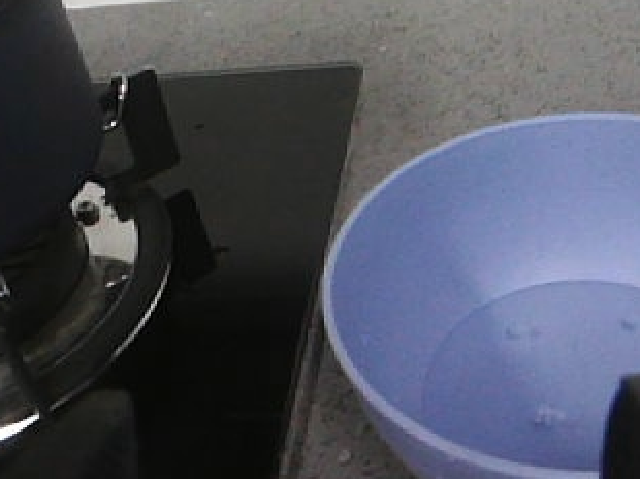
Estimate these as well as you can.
Camera distance of the spot at pixel (x=337, y=25)?
1: 0.828 m 2: 0.565 m 3: 1.214 m
=> 2
What depth would a depth sensor at the camera report for the spot at pixel (x=310, y=62)?
1: 0.536 m 2: 0.318 m
=> 1
The spot at pixel (x=457, y=91) is how far from the camera?
1: 0.494 m 2: 0.333 m
=> 1
From the camera, how far is the spot at pixel (x=457, y=252)?
1: 0.353 m 2: 0.218 m
=> 1
Which is at less depth: the spot at pixel (x=240, y=5) or the spot at pixel (x=403, y=364)?
1: the spot at pixel (x=240, y=5) 2: the spot at pixel (x=403, y=364)
=> 2
